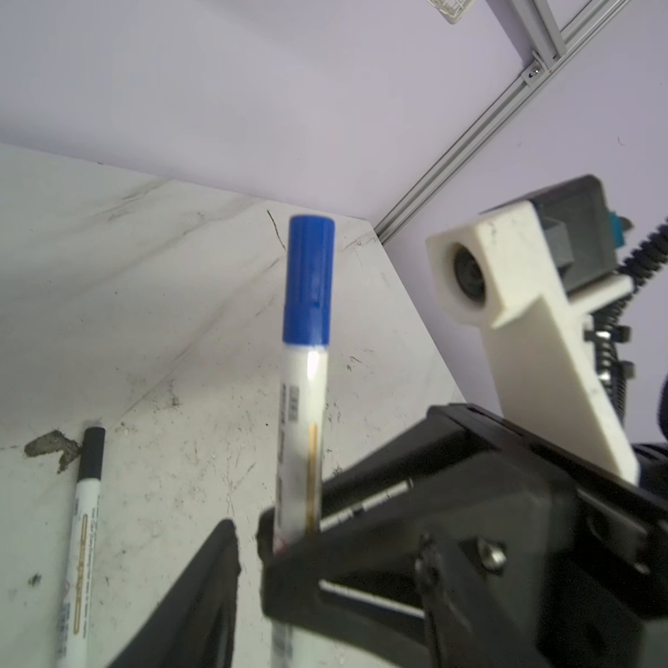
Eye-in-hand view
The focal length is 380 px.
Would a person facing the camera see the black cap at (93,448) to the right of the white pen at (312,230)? Yes
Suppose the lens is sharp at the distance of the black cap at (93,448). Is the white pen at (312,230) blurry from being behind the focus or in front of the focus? In front of the focus
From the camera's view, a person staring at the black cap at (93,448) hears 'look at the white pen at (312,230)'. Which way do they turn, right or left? Right
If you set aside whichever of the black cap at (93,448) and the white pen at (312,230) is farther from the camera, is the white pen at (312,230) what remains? Yes
